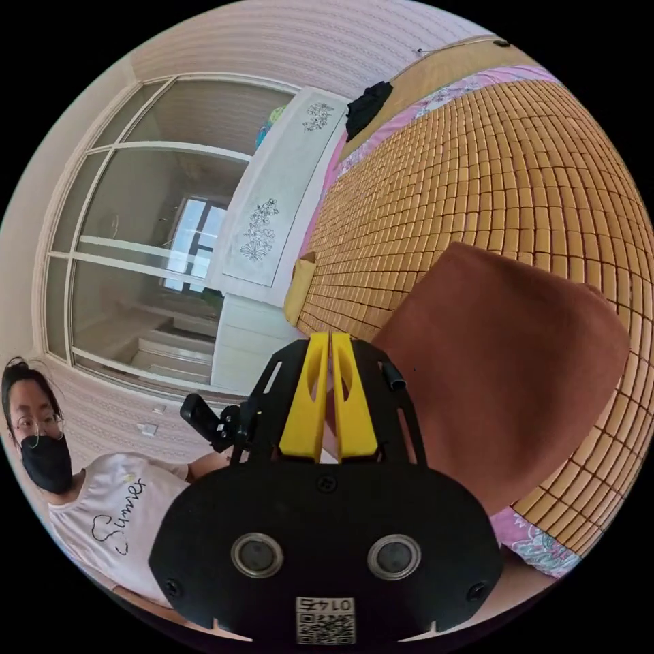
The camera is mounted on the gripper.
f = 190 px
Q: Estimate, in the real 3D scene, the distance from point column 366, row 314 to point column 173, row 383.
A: Around 172.1 cm
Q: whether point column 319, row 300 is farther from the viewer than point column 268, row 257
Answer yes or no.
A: No
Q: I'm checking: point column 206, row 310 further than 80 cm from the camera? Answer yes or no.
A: Yes
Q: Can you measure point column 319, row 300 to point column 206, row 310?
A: Around 110.9 cm
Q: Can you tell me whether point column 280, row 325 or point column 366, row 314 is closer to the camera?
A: Point column 366, row 314
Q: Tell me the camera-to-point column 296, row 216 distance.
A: Around 113.3 cm
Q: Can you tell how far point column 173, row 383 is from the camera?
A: Around 128.5 cm
